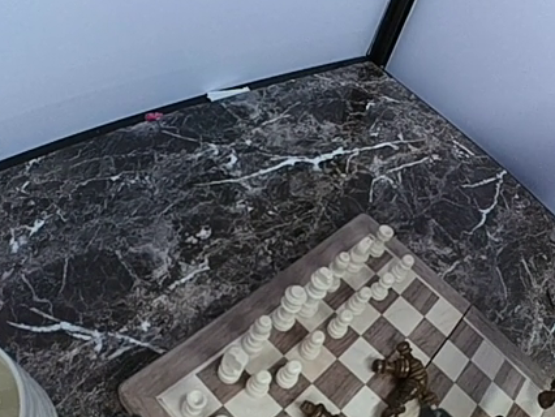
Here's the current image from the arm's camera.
<question>Let me know the depth of the point at <375, 305>. [centimeters] Round it. Answer in a sentence.</question>
<answer>The estimated depth of the point at <375, 305> from the camera is 37 cm.</answer>
<question>I'm checking: the point at <120, 143> further than 70 cm from the camera?</question>
<answer>nope</answer>
<question>I want to know how far the point at <532, 302> is from the camera. [centimeters] Round it. Answer in a sentence.</question>
<answer>The point at <532, 302> appears at a camera distance of 45 cm.</answer>
<question>Next: the point at <431, 86> or the point at <302, 308>, which is closer to the camera? Answer in a sentence.</question>
<answer>In this photo, of the point at <431, 86> and the point at <302, 308>, the one closer to the camera is the point at <302, 308>.</answer>
<question>If you measured straight from the point at <219, 391> to the point at <120, 143> with a ruler, what would you get, in centimeters? Round it. Answer in a sentence.</question>
<answer>Going straight from the point at <219, 391> to the point at <120, 143> covers 29 cm.</answer>
<question>Tell me the distance from the viewpoint to the point at <219, 391>. [centimeters] Round it. Answer in a sentence.</question>
<answer>In camera coordinates, the point at <219, 391> has a depth of 29 cm.</answer>
<question>What's the length of the vector from the point at <302, 308> to the point at <532, 302>, in centimeters? Round it. Answer in a sentence.</question>
<answer>Measured in 3D, the distance from the point at <302, 308> to the point at <532, 302> is 29 cm.</answer>
